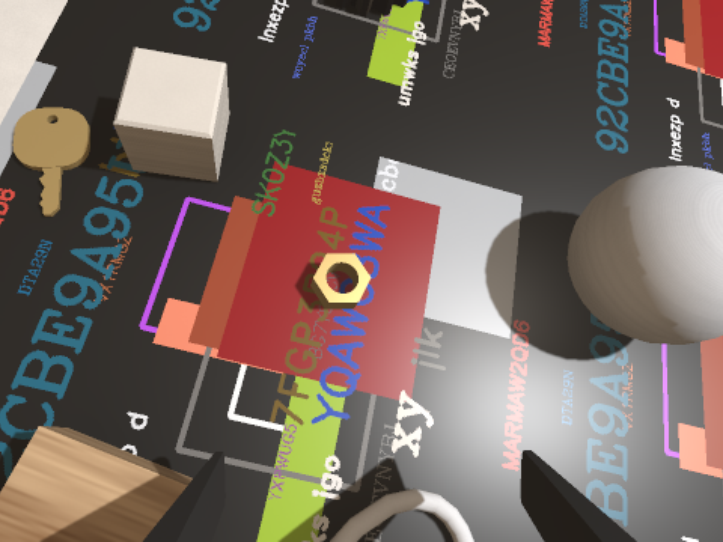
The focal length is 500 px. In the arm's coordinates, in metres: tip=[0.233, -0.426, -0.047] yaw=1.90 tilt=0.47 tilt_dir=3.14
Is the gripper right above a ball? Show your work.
Ball: at (675, 255)
Going straight down, the gripper lands at: (349, 469)
Offset right in the image ~ 0.095 m
Offset up in the image ~ 0.065 m
Image right, in the arm's axes = (cos(yaw), sin(yaw)) = (cos(1.90), sin(1.90)) = (-0.323, 0.946)
Image up, in the arm's axes = (-sin(yaw), cos(yaw)) = (-0.946, -0.323)
Move = offset right * image right + offset up * image up = 0.095 * (-0.323, 0.946) + 0.065 * (-0.946, -0.323) = (-0.092, 0.069) m
New position = tip + move = (0.233, -0.426) + (-0.092, 0.069) = (0.141, -0.357) m
Distance to move = sqrt((-0.092)**2 + 0.069**2) = 0.115 m
Lined up (within 0.02 m)? 0.115 >= 0.02, so no
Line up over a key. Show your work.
Key: at (51, 148)
Going straight down, the gripper lands at: (349, 469)
Offset right in the image ~ -0.117 m
Offset up in the image ~ 0.117 m
Image right, in the arm's axes = (cos(yaw), sin(yaw)) = (cos(1.90), sin(1.90)) = (-0.323, 0.946)
Image up, in the arm's axes = (-sin(yaw), cos(yaw)) = (-0.946, -0.323)
Move = offset right * image right + offset up * image up = -0.117 * (-0.323, 0.946) + 0.117 * (-0.946, -0.323) = (-0.073, -0.148) m
New position = tip + move = (0.233, -0.426) + (-0.073, -0.148) = (0.160, -0.574) m
Distance to move = sqrt((-0.073)**2 + (-0.148)**2) = 0.165 m
Lined up already (within 0.02 m)? 0.165 >= 0.02, so no
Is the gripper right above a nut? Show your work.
Nut: at (347, 268)
Going straight down, the gripper lands at: (349, 469)
Offset right in the image ~ -0.001 m
Offset up in the image ~ 0.073 m
Image right, in the arm's axes = (cos(yaw), sin(yaw)) = (cos(1.90), sin(1.90)) = (-0.323, 0.946)
Image up, in the arm's axes = (-sin(yaw), cos(yaw)) = (-0.946, -0.323)
Move = offset right * image right + offset up * image up = -0.001 * (-0.323, 0.946) + 0.073 * (-0.946, -0.323) = (-0.069, -0.025) m
New position = tip + move = (0.233, -0.426) + (-0.069, -0.025) = (0.164, -0.451) m
Distance to move = sqrt((-0.069)**2 + (-0.025)**2) = 0.073 m
Lined up (within 0.02 m)? 0.073 >= 0.02, so no
